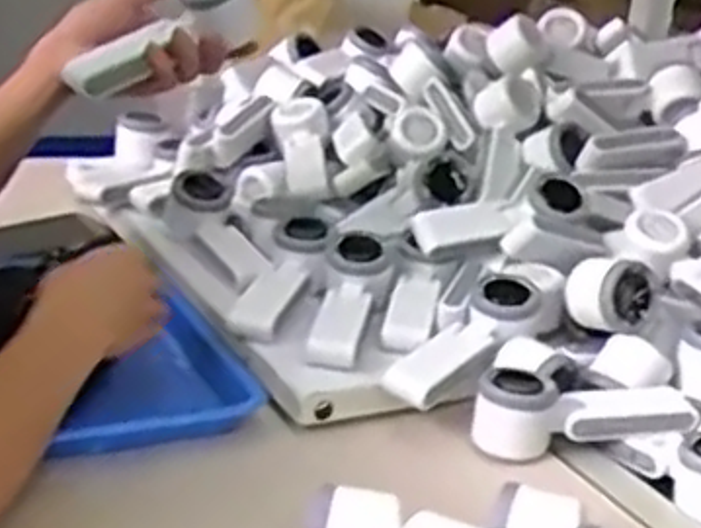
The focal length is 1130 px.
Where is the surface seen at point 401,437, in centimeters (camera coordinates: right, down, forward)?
(3.9, 13.4, 87.2)

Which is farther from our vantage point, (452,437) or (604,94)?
(604,94)

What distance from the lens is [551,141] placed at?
1164 mm

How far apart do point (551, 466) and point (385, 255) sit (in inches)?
10.01

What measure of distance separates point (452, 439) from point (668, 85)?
1.766 ft

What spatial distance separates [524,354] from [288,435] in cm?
20.6

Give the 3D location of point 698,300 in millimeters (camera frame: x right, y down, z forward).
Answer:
(306, 32, 983)

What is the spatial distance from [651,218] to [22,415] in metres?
0.587

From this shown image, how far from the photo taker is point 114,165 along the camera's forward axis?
132.1cm

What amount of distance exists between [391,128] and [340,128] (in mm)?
55

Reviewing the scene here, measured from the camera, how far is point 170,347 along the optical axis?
0.911 meters

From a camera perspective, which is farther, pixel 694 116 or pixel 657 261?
pixel 694 116

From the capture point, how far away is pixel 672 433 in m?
0.838

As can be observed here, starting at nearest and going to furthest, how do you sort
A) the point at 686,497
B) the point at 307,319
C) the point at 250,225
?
the point at 686,497
the point at 307,319
the point at 250,225

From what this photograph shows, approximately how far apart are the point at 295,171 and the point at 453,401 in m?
0.384

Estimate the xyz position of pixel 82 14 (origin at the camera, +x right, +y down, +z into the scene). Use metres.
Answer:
(-0.219, -0.203, 0.950)

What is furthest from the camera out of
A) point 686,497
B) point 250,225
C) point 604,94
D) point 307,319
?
point 604,94

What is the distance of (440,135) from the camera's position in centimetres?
118.3

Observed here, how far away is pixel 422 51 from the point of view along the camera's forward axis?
1290 millimetres

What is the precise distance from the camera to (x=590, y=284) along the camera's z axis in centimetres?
93.2

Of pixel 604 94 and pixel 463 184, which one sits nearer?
pixel 463 184

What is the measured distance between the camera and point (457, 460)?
33.66 inches

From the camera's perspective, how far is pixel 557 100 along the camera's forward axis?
1168mm
